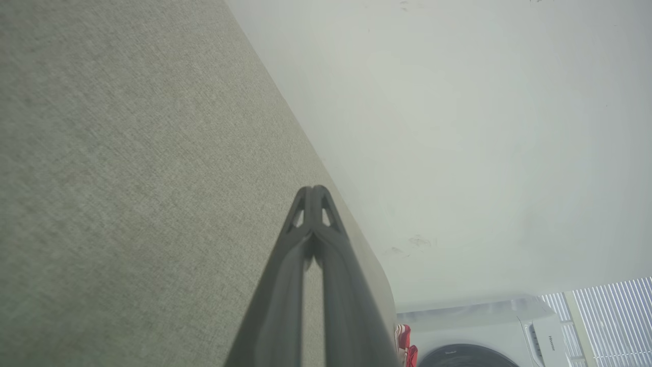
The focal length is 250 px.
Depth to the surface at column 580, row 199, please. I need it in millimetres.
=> Around 712 mm
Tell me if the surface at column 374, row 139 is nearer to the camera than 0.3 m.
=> No
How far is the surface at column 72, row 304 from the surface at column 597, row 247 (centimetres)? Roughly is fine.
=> Around 128 cm
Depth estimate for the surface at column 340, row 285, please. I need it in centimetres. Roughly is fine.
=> Around 6 cm
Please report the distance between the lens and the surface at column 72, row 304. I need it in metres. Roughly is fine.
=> Around 0.11 m
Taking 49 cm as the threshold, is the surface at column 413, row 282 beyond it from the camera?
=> Yes
